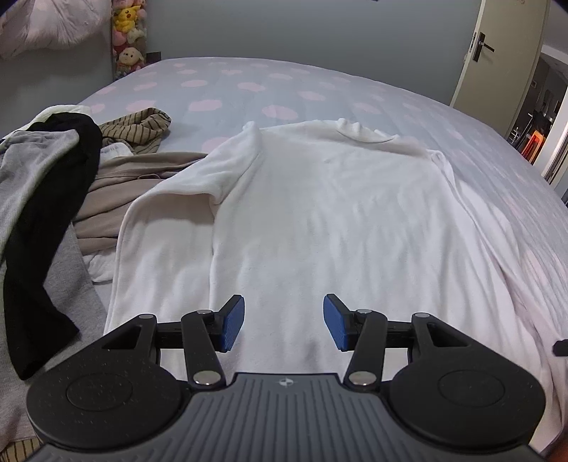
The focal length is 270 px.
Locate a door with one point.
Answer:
[497,53]

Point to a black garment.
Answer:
(46, 227)

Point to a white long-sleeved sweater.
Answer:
[320, 213]

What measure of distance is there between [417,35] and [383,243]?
1.89 meters

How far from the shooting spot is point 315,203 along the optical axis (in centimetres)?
29.8

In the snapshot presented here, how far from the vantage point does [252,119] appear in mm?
432

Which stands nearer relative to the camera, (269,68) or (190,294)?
(190,294)

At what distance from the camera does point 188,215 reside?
244mm

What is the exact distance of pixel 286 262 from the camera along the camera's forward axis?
0.24 meters

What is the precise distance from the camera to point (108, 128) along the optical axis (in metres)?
0.32

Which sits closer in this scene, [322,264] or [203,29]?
[322,264]

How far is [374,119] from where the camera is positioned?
1.803ft

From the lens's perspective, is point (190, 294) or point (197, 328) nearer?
point (197, 328)

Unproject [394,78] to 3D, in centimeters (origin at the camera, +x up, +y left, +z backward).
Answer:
(114.0, -77.4, -151.1)

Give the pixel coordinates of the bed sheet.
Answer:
(249, 89)

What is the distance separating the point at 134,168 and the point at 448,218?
413 millimetres

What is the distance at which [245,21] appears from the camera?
1.31 meters

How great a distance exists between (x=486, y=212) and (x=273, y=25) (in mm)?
1740

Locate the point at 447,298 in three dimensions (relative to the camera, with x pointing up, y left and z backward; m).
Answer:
(-0.062, -0.168, -0.233)

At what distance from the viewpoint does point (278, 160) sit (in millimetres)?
348

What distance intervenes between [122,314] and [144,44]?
2.04m
